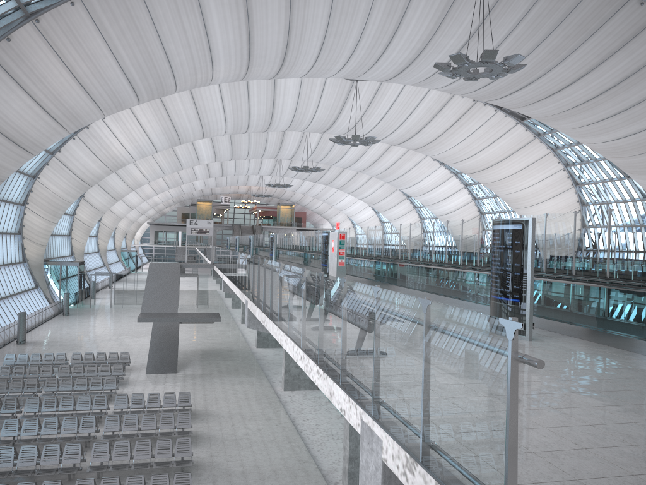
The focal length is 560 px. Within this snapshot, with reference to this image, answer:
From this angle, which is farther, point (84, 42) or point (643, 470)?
point (84, 42)

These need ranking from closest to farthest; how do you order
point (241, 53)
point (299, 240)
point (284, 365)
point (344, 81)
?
point (284, 365) → point (241, 53) → point (299, 240) → point (344, 81)

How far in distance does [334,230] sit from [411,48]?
10.9 metres

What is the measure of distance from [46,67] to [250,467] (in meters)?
19.6

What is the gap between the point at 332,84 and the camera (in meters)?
44.3

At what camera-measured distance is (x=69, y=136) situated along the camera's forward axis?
134 feet

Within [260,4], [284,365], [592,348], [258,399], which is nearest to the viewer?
[592,348]

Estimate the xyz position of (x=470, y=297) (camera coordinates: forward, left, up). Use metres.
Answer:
(12.53, -3.31, -1.22)

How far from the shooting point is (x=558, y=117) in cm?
3754

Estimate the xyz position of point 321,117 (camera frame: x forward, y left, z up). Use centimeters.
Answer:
(4846, 14, 1085)

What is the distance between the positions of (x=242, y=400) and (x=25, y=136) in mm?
16922

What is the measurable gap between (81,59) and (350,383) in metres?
25.0

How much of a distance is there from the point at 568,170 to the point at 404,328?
52.0 metres

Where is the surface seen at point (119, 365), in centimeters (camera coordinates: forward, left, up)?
(2452, 892, -540)

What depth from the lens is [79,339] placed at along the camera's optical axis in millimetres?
34673

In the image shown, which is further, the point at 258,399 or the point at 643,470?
the point at 258,399

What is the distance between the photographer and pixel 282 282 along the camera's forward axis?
888 centimetres

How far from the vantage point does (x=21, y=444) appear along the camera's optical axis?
52.6ft

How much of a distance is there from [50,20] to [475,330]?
1002 inches

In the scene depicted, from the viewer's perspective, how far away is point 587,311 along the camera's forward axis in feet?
29.2

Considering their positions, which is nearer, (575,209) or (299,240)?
(299,240)

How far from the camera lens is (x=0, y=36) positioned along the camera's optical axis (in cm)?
2265

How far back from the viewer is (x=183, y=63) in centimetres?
2839
